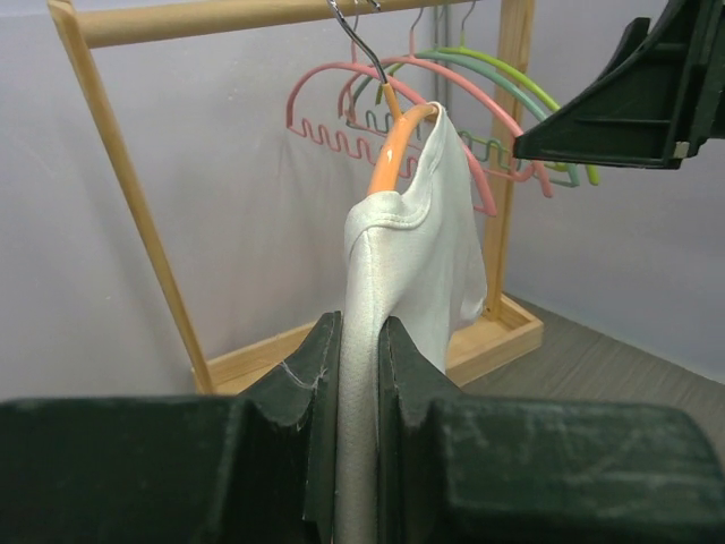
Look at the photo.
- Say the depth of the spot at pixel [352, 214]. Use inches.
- 6.1 inches
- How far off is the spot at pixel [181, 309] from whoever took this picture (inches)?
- 21.1 inches
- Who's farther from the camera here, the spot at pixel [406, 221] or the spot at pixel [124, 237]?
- The spot at pixel [124, 237]
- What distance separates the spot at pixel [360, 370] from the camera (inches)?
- 4.9 inches
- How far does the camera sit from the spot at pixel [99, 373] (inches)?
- 25.8 inches
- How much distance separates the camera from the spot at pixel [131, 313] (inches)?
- 25.9 inches
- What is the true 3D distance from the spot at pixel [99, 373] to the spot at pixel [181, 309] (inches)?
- 9.3 inches
